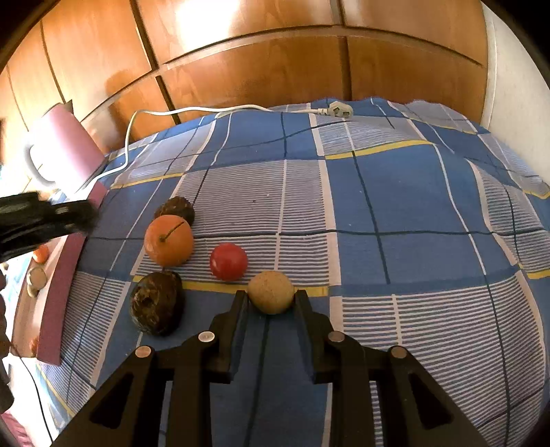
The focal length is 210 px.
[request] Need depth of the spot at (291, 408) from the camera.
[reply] about 84 millimeters
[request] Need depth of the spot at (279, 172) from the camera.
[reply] about 213 millimeters
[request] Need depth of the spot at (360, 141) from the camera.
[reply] about 202 millimeters
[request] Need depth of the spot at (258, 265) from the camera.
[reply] about 148 millimeters
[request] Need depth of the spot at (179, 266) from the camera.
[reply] about 159 millimeters
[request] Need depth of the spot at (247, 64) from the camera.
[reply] about 306 millimeters
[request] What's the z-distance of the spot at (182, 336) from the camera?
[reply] about 121 millimeters
